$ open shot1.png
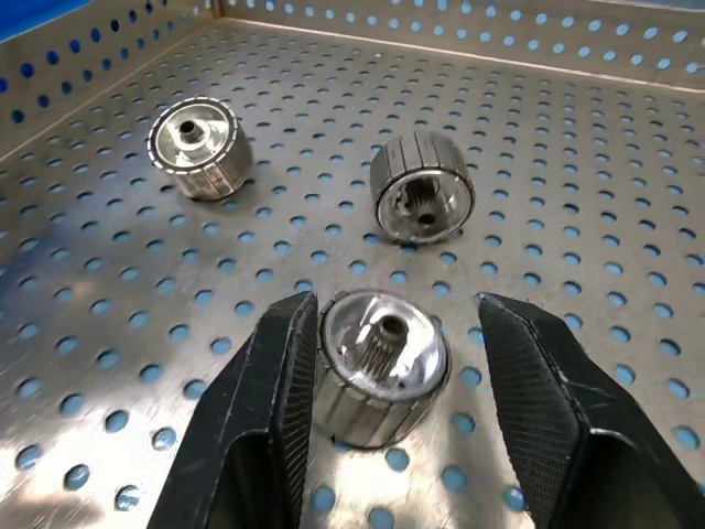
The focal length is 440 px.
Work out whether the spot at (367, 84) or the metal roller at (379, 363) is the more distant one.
The spot at (367, 84).
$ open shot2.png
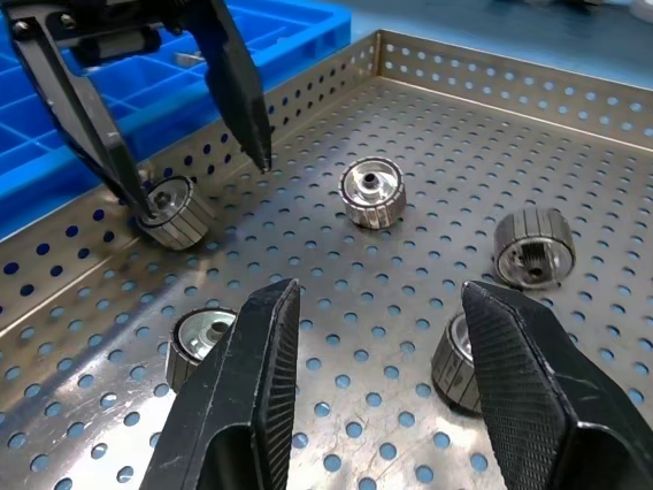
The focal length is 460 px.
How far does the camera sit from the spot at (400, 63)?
Around 38.8 cm.
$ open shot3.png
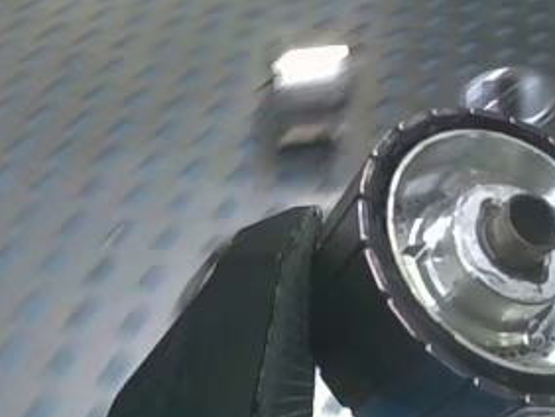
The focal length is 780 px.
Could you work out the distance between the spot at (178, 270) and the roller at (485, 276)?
Around 16.3 cm.
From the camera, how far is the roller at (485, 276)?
Around 8.2 cm.
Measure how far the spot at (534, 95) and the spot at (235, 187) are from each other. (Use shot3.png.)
Around 10.4 cm.
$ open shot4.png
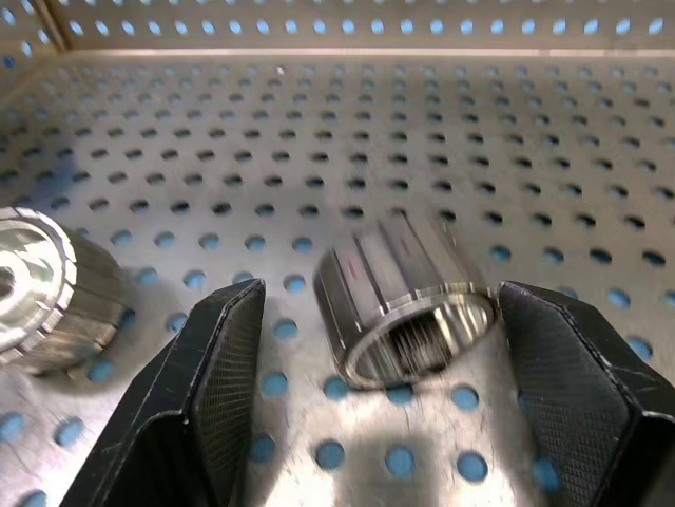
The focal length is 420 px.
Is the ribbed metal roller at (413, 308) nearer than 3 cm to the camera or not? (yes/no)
No.
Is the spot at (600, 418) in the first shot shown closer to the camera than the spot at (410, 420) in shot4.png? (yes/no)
Yes.
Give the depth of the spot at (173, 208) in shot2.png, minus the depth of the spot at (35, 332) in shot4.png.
14.4 cm.
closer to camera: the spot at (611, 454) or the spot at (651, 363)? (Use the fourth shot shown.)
The spot at (611, 454).
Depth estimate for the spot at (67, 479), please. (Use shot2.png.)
Around 15.7 cm.
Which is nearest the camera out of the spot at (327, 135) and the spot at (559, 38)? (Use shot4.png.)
The spot at (327, 135).
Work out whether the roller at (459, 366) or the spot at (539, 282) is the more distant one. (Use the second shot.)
The spot at (539, 282).
